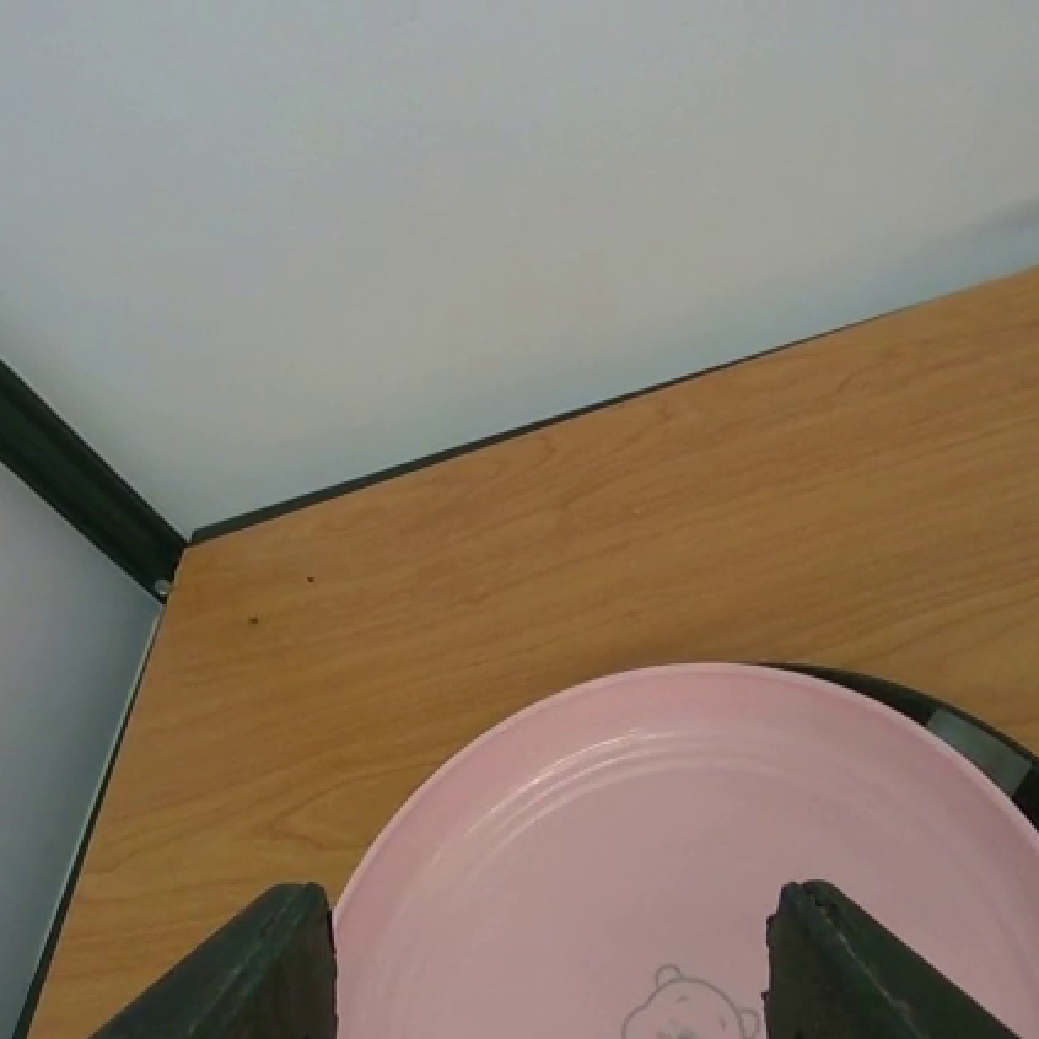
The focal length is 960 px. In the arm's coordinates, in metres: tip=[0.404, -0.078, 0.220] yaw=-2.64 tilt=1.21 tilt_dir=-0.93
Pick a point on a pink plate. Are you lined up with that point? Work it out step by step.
Pink plate: pixel (553, 971)
Spot straight below the gripper: below the picture
Offset right in the picture ≈ -0.060 m
Offset up in the picture ≈ 0.065 m
Picture right, in the arm's axes = (cos(yaw), sin(yaw)) = (cos(-2.64), sin(-2.64)) = (-0.877, -0.481)
Picture up, in the arm's axes = (-sin(yaw), cos(yaw)) = (0.481, -0.877)
Move = offset right * picture right + offset up * picture up = -0.060 * (-0.877, -0.481) + 0.065 * (0.481, -0.877) = (0.084, -0.028) m
New position = tip + move = (0.404, -0.078) + (0.084, -0.028) = (0.488, -0.106) m
Distance to move = sqrt(0.084^2 + (-0.028)^2) = 0.089 m
Lined up (within 0.02 m)? 0.089 >= 0.02, so no
